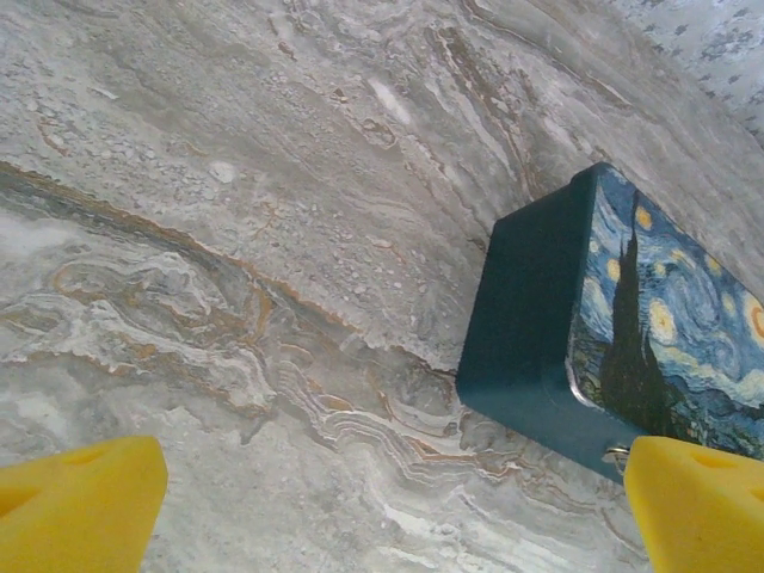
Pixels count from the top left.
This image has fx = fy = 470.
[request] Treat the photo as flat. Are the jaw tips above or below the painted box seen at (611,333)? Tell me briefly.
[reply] In the photo, the jaw tips are below the painted box seen at (611,333).
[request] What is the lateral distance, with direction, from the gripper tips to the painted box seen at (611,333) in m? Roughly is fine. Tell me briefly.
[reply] Probably 0.10 m to the right.
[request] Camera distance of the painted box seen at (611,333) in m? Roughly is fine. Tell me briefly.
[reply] Depth: 0.20 m.
